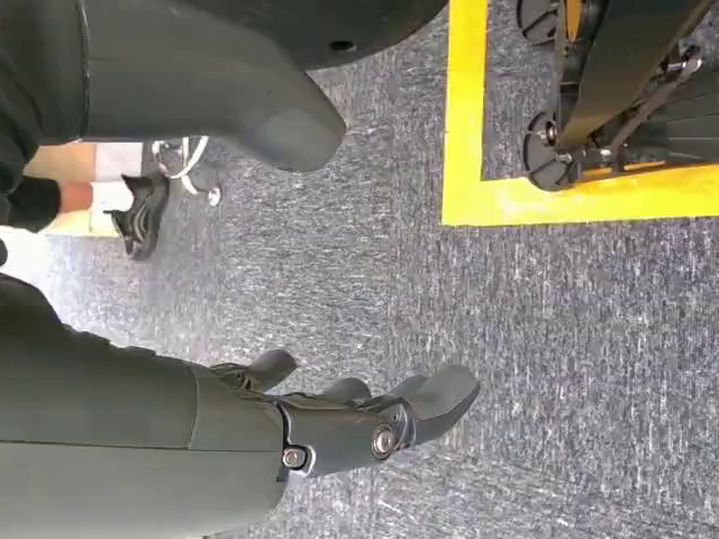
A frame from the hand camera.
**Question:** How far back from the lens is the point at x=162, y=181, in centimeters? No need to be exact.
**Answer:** Approx. 132 centimeters

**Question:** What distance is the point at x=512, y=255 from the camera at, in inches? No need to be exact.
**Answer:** Approx. 26 inches

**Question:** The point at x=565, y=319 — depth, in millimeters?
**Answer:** Approx. 600 millimeters

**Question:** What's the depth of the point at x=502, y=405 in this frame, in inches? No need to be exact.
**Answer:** Approx. 26 inches

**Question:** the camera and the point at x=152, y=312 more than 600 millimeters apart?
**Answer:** Yes

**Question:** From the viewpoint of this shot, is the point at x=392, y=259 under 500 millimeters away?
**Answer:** No

